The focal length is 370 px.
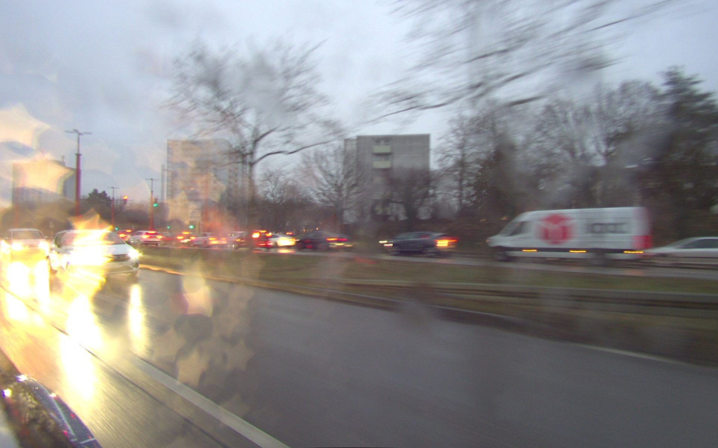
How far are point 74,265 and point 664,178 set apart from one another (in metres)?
39.7

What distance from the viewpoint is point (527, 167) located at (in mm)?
31867

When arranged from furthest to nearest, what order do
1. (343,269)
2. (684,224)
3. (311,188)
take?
(311,188) > (684,224) > (343,269)

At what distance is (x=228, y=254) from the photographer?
68.4 feet

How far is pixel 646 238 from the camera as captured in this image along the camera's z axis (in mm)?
15780

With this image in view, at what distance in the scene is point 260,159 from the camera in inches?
739

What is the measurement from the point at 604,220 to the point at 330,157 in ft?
110

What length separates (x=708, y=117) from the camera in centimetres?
2806

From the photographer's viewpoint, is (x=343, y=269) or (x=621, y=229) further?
(x=621, y=229)

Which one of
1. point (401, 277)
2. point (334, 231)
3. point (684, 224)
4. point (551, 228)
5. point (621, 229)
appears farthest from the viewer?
point (334, 231)

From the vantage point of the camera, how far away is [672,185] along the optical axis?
30481 millimetres

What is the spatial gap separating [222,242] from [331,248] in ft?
38.9

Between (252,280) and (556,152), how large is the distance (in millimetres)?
30866

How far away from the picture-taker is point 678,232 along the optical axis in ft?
89.0

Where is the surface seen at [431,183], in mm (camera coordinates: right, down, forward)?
(8247, -4059, 39578)

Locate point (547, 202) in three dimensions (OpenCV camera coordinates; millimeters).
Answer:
(18540, -1908, 35678)

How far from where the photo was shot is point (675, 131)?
1159 inches

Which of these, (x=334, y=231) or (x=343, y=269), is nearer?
(x=343, y=269)

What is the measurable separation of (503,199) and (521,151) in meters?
6.95

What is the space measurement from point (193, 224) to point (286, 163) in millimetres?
55808

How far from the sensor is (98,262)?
11.7 metres

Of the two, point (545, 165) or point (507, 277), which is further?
point (545, 165)

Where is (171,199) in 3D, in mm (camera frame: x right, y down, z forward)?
(-28848, -3522, 58973)
